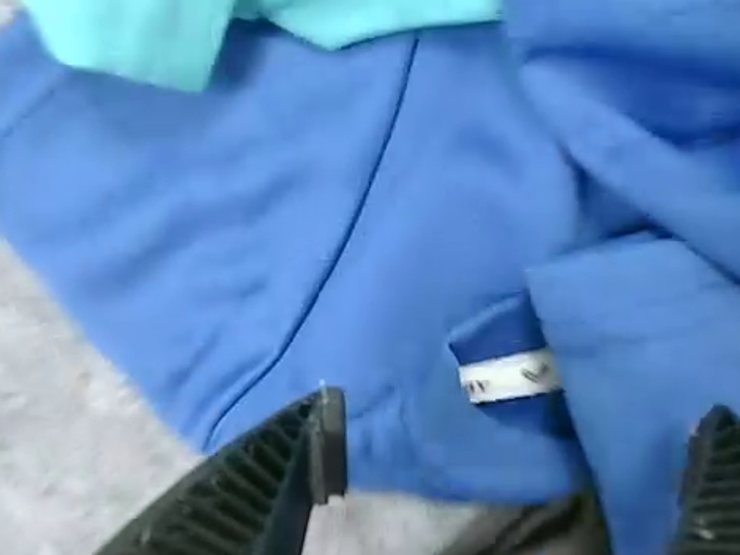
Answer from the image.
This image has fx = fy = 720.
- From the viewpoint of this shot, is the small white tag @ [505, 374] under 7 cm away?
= No
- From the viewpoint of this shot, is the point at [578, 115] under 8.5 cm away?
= No
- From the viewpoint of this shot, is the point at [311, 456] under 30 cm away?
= Yes
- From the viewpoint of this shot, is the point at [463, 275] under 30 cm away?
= Yes
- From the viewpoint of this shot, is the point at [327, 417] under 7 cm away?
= No
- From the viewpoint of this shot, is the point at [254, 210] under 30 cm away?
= Yes
